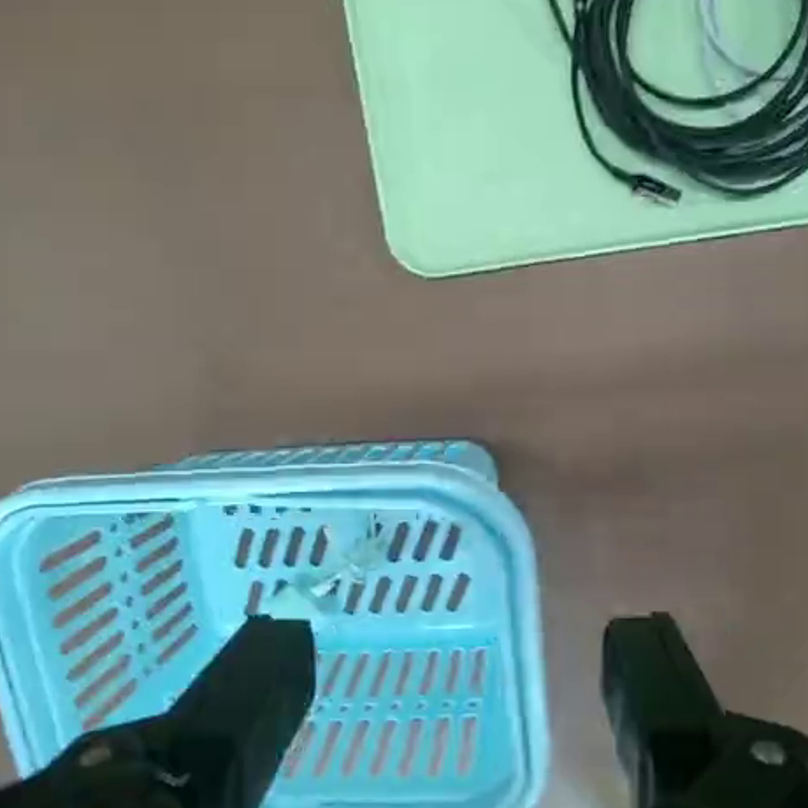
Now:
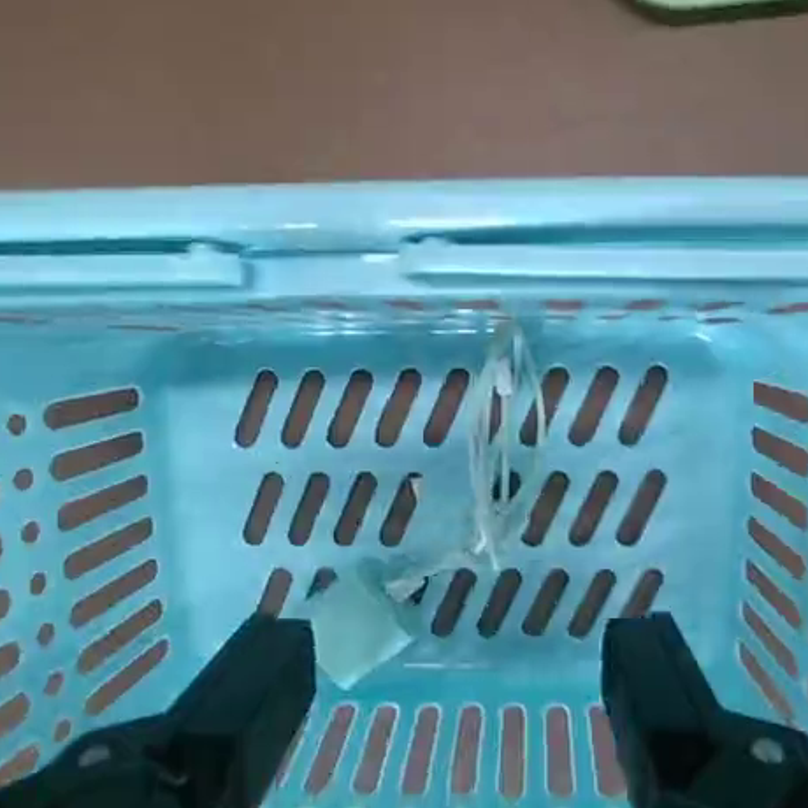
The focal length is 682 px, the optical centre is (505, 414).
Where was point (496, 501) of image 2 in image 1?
[369, 539]
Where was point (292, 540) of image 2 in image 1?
[262, 565]
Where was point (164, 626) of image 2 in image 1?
[193, 616]
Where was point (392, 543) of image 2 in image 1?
[316, 564]
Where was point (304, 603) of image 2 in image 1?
[271, 598]
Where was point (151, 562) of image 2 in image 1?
[184, 583]
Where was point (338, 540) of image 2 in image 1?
[287, 563]
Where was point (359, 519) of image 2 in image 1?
[297, 552]
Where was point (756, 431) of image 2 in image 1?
hidden
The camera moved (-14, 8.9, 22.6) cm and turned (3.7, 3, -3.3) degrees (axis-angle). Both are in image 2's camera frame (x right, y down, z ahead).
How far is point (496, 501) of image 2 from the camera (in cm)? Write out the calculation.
Same point in image 1: (369, 539)
Lens distortion: small
Corrected for the turn = (369, 539) rotated by (-3.7, -3, 3.3) degrees = (321, 578)
Shift in x = 321 - 496 = -175 px
Pixels from centre = 321 - 505 = -184 px
Depth = (focal length × move right - pixels from centre × move ahead) / shift = (682 × (-14) - (-184) × 22.6) / (-175) = (-9548 - (-4158.4)) / (-175) = -5389.6 / (-175) = 30.8 cm
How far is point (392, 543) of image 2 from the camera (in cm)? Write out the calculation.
Same point in image 1: (316, 564)
Lens distortion: small
Corrected for the turn = (316, 564) rotated by (-3.7, -3, 3.3) degrees = (264, 601)
Shift in x = 264 - 392 = -128 px
Pixels from centre = 264 - 505 = -241 px
Depth = (focal length × move right - pixels from centre × move ahead) / shift = (682 × (-14) - (-241) × 22.6) / (-128) = (-9548 - (-5446.6)) / (-128) = -4101.4 / (-128) = 32.0 cm
